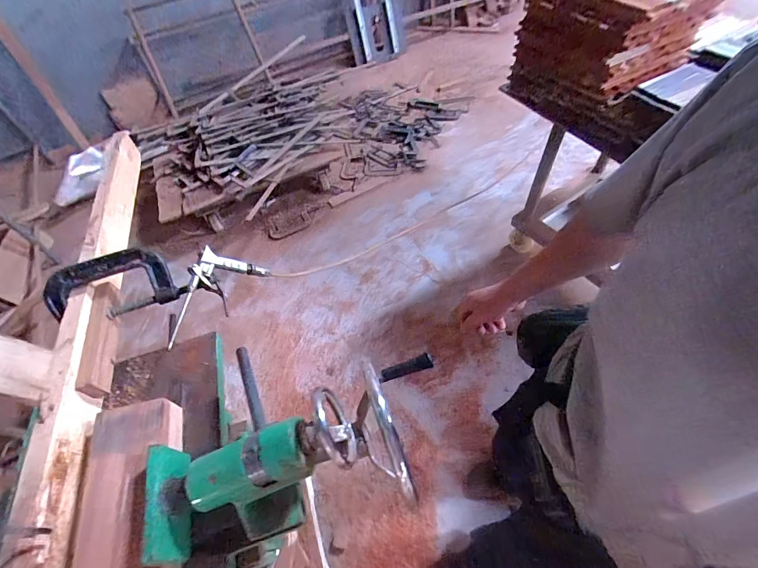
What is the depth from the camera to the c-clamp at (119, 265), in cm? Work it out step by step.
Opposite edges: (43, 299), (170, 271)
True span parallel to the image plane ≈ 22.3 cm
Span in the image = √((170 - 43)² + (299 - 271)²) = 130 px
Focal length ≈ 360 px
Distance = focal length · true span / span in the image = 360 · 22.3 / 130 = 61.8 cm
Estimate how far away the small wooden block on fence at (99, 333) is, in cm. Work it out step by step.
Opposite edges: (112, 283), (90, 397)
True span parallel to the image plane ≈ 18.9 cm
Span in the image = √((112 - 90)² + (397 - 283)²) = 116 px
Distance = focal length · true span / span in the image = 360 · 18.9 / 116 = 58.7 cm
